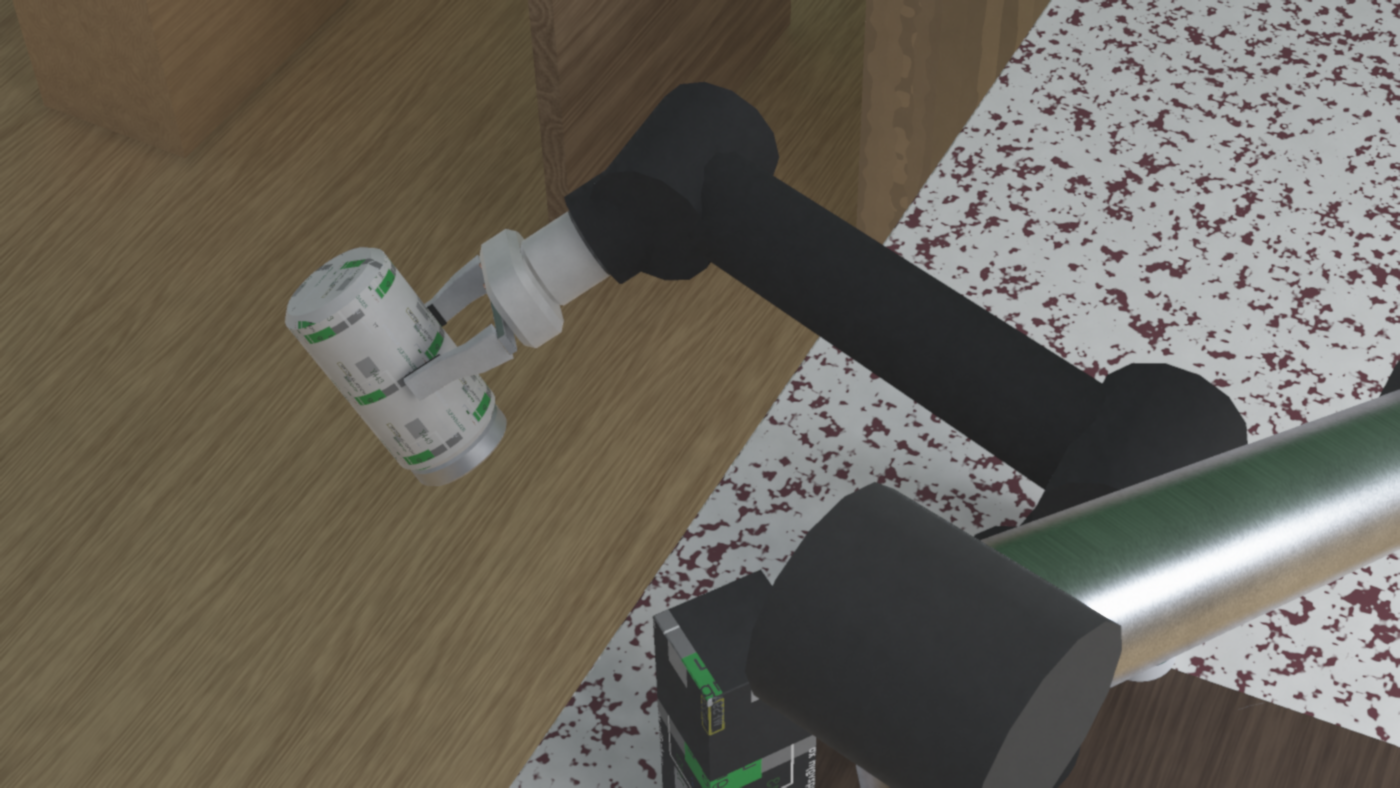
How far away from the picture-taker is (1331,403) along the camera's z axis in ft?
5.326

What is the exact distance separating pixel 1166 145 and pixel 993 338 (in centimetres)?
62.6

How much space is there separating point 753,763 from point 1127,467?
0.950ft

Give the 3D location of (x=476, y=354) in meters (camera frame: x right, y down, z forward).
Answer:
(-0.139, -0.024, 1.398)

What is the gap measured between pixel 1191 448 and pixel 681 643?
298 millimetres

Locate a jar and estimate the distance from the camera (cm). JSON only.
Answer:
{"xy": [376, 356], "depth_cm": 141.3}

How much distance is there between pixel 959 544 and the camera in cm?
69.2

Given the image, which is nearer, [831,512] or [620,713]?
[831,512]

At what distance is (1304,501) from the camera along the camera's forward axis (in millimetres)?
825

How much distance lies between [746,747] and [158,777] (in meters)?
1.115

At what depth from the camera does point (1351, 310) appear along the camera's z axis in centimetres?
168.6

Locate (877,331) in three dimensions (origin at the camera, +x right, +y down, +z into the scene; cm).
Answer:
(10.1, -3.6, 128.8)

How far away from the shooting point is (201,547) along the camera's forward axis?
2420mm

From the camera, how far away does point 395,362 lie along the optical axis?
1.418 m

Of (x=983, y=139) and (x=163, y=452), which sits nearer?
(x=983, y=139)

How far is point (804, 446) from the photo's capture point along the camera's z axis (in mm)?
1606

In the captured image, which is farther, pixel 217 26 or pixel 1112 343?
pixel 217 26

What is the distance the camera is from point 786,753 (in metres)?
1.302
